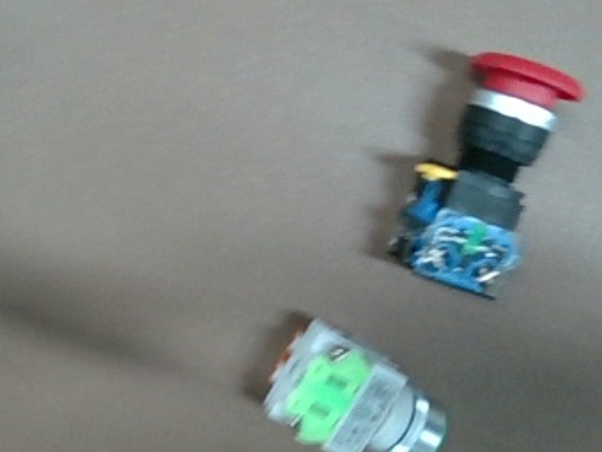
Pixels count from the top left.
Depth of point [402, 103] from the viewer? 25.2 cm
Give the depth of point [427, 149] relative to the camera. 25.7 cm
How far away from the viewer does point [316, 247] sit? 25.3 cm
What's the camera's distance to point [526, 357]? 28.2 cm
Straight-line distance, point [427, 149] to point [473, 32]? 4.3 cm
